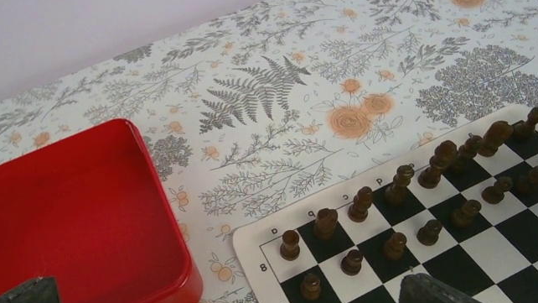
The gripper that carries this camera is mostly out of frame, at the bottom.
Is the red plastic tray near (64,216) positioned less than 70 centimeters from the arm's fingertips?
Answer:
yes
How much left-right adjustment before the fingers are lined up with the dark corner square near (533,294) (cm)? Digits only. Use signs: + is right.
Answer:
23.3
How much farther forward along the tool axis is the dark corner square near (533,294) than the fingertips (cm)? Digits only.
Answer:
13.6
